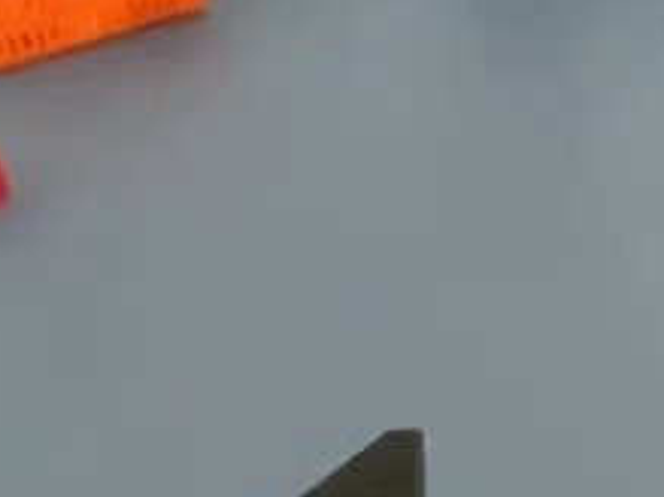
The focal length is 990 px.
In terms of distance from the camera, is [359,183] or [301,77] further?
[301,77]

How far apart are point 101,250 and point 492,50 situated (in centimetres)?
22.1

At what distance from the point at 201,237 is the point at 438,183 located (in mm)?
105

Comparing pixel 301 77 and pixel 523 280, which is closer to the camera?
pixel 523 280

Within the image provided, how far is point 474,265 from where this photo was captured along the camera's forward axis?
0.399m

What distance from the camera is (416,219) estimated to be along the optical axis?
0.423 meters

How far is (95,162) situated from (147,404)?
14.7 cm

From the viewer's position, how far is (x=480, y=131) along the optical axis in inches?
18.16

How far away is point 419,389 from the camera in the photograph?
1.170ft

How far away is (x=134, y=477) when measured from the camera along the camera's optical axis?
0.345 meters

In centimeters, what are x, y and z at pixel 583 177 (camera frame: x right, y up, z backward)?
(11.3, 3.2, -43.1)

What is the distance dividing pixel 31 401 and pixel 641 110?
29.7 cm

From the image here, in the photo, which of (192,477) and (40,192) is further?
(40,192)

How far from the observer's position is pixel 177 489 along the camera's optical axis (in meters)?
0.339

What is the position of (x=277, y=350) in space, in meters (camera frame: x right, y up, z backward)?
(-0.019, -0.039, -0.378)

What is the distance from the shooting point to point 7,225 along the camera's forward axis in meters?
0.446

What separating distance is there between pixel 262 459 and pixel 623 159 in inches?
8.44

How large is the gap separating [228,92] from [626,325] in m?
0.237

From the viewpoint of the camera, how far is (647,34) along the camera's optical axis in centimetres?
50.6

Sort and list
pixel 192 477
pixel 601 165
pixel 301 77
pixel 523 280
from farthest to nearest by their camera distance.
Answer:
pixel 301 77 → pixel 601 165 → pixel 523 280 → pixel 192 477

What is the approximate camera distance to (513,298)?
1.257ft

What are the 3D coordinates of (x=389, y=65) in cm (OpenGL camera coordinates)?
(3.1, 9.3, -50.7)

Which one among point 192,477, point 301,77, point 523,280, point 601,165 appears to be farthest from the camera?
point 301,77
